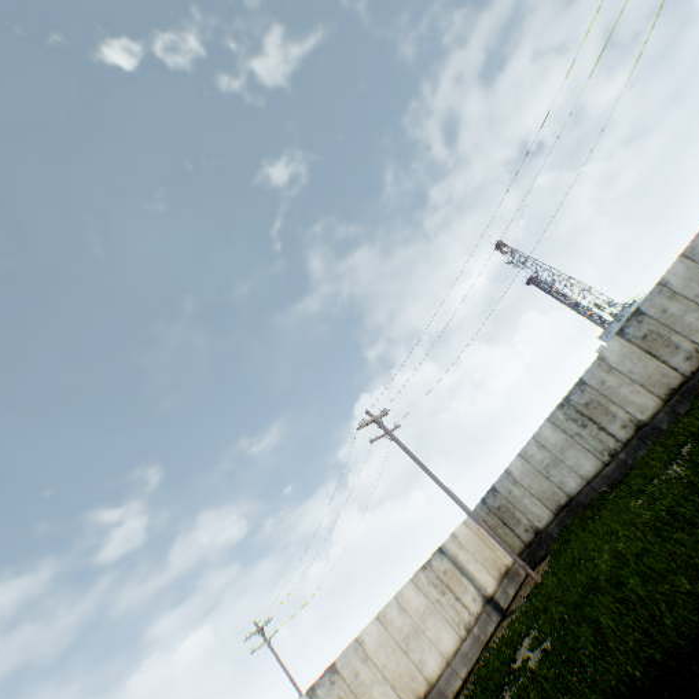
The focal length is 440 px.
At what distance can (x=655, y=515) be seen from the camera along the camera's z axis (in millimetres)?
10266

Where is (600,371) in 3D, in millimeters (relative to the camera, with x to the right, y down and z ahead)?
(10513, 848, 17953)

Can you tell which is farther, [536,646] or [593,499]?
[593,499]

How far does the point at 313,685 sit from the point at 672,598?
493 inches

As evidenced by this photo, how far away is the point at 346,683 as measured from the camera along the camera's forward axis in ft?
51.3

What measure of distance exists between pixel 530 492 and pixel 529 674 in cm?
1147

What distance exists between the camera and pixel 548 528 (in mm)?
20912

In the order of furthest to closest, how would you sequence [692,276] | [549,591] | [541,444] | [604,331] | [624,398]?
[604,331] > [541,444] > [624,398] > [692,276] > [549,591]

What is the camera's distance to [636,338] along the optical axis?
16.8 metres

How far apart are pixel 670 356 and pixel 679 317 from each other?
1498 mm

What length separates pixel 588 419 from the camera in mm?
18698

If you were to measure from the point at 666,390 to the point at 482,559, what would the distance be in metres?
11.4

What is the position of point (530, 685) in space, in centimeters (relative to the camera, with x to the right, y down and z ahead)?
(378, 689, 945)

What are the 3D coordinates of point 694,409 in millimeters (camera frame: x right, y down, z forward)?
(11540, 1964, 14343)

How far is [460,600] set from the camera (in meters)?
19.5

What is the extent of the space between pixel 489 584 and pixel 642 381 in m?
11.4

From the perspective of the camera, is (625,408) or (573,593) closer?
(573,593)

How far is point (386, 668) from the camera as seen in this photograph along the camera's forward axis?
16437 millimetres

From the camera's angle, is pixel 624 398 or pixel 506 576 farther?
pixel 506 576

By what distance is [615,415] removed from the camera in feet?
58.9

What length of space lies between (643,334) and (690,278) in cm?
258

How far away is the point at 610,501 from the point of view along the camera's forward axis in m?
15.9

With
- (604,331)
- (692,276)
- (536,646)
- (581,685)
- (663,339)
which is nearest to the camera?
(581,685)
